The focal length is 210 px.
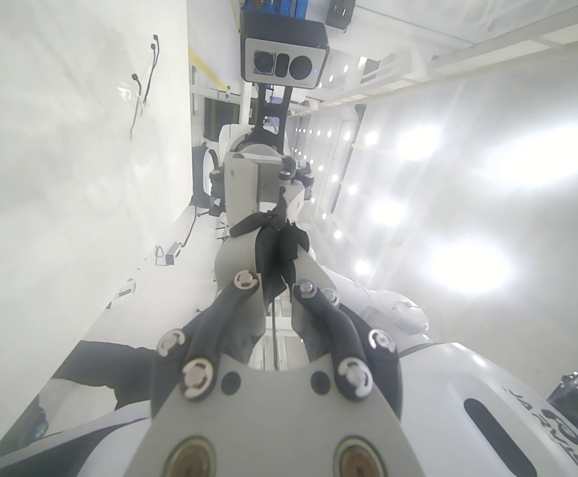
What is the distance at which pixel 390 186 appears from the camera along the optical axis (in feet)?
17.480

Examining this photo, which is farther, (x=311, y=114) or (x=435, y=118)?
(x=311, y=114)

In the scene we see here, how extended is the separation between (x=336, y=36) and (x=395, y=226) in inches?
196.95

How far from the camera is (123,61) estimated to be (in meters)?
0.251

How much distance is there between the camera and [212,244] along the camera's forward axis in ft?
14.000

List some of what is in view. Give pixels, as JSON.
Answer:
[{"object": "zip tie", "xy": [275, 338]}]

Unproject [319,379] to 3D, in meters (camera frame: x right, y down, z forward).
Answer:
(0.009, 0.041, 0.062)

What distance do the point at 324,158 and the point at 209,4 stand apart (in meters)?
4.613

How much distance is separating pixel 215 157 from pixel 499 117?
5.155 m

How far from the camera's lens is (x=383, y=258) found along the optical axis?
17.464 feet

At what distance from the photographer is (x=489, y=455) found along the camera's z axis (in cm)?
24.1

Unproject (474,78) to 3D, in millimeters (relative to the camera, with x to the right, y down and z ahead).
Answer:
(3783, -3278, 4350)

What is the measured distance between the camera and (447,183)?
4.495 m

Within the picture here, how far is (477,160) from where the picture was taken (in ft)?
13.597

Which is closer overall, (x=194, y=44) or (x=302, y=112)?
(x=194, y=44)

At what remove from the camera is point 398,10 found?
467.4cm

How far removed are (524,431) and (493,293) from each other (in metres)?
4.973

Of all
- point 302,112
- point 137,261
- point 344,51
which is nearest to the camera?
point 137,261
